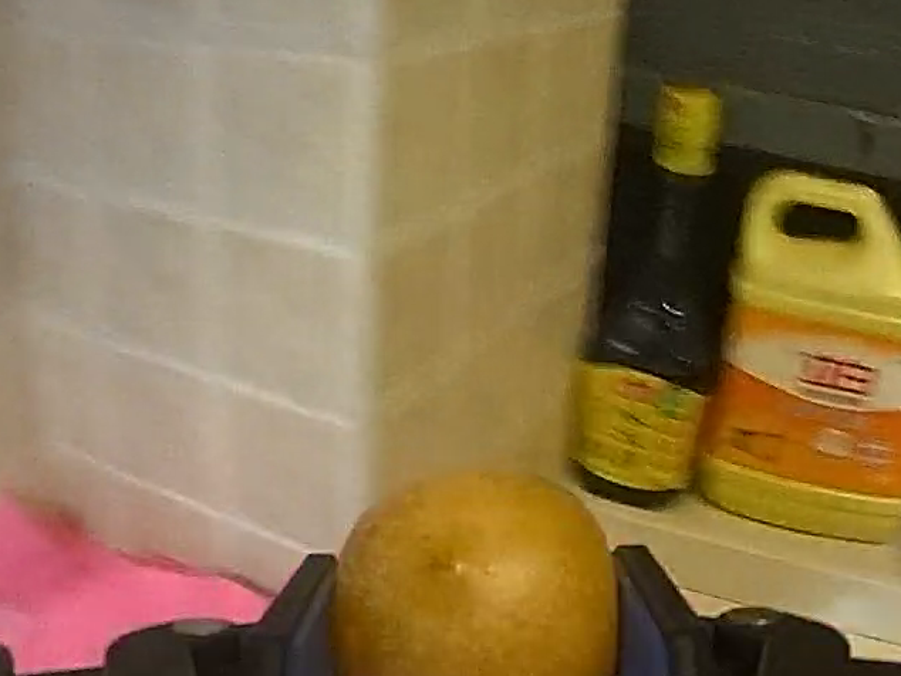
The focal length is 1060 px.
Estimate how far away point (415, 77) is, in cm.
40.2
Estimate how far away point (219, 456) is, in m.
0.48
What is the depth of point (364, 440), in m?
0.44
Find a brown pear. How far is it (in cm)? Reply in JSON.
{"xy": [473, 612], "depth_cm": 12.4}
